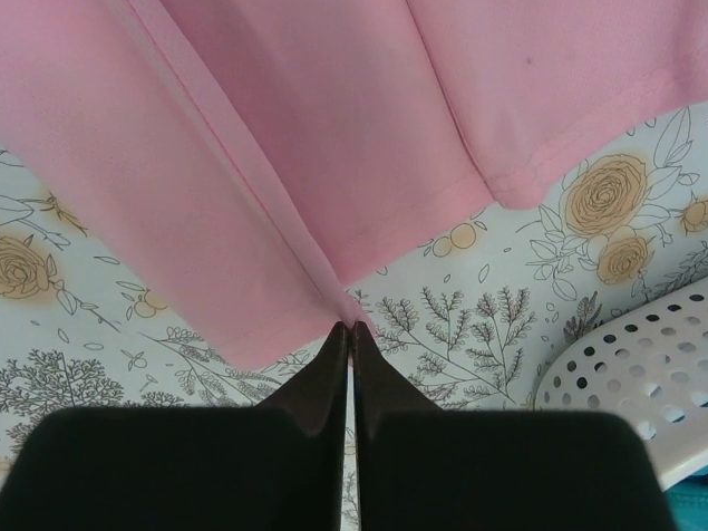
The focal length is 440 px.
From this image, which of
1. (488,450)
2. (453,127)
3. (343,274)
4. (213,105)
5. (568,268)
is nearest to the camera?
(488,450)

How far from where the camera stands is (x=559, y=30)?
150 millimetres

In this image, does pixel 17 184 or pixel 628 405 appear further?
pixel 628 405

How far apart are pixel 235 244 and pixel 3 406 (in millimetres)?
139

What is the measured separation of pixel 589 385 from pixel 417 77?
15.8 centimetres

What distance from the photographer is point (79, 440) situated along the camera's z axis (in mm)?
32

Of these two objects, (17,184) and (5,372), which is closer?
(17,184)

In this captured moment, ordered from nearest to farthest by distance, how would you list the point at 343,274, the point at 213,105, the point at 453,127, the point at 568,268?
the point at 213,105, the point at 453,127, the point at 343,274, the point at 568,268

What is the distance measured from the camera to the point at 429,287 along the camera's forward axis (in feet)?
0.654

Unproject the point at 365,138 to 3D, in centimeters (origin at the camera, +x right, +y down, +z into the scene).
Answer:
(0.4, -4.5, 15.7)

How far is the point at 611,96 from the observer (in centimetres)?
16.4

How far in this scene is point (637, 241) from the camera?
0.678 feet

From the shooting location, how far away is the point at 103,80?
128 mm

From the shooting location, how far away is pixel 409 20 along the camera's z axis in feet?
0.462

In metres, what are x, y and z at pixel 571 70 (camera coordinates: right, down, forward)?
(0.078, -0.070, 0.157)

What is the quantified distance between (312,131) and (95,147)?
7.0 centimetres

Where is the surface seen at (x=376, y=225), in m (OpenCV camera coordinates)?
(0.009, -0.016, 0.175)

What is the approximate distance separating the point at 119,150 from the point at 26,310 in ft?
0.275

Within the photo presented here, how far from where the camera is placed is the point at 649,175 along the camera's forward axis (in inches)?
7.41

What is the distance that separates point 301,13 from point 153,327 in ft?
0.442

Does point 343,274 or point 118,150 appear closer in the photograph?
point 118,150

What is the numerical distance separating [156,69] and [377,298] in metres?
0.122

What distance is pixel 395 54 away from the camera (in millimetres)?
144
